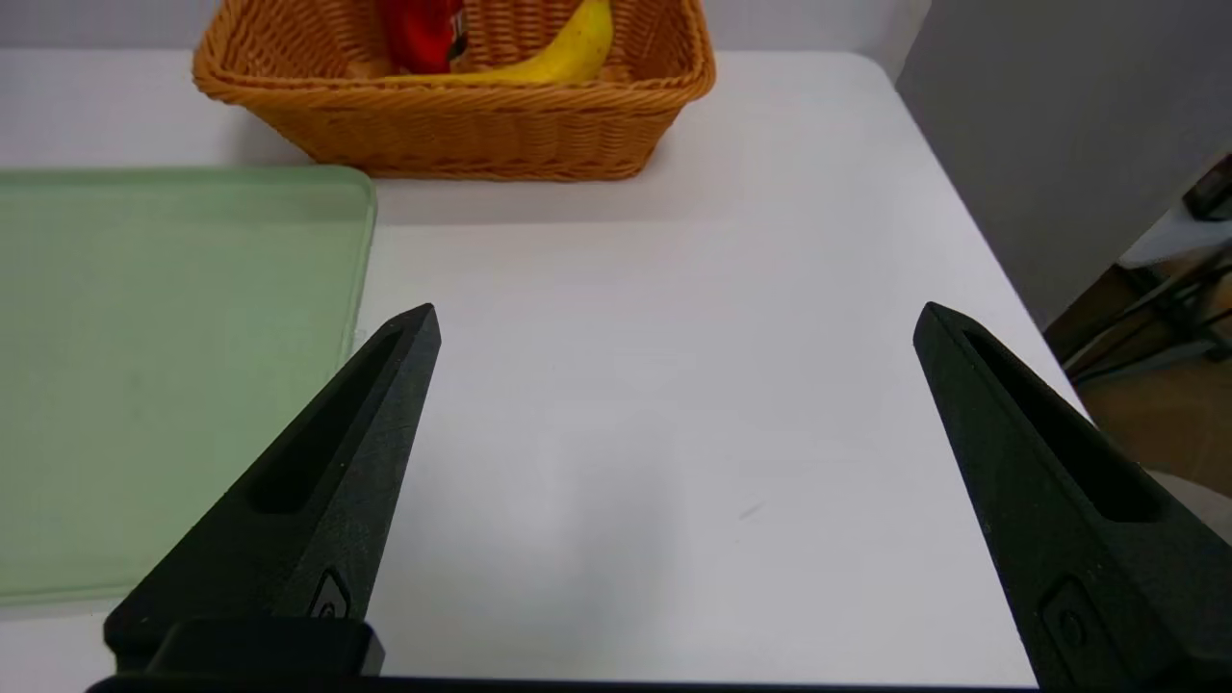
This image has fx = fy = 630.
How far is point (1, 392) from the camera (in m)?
0.303
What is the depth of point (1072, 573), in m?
0.073
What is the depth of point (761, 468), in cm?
30.9
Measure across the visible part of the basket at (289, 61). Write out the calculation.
Real span ≈ 26.9 cm
Edge pixels: (200, 89), (708, 89)
Span in pixels = 708 − 200 = 508 px
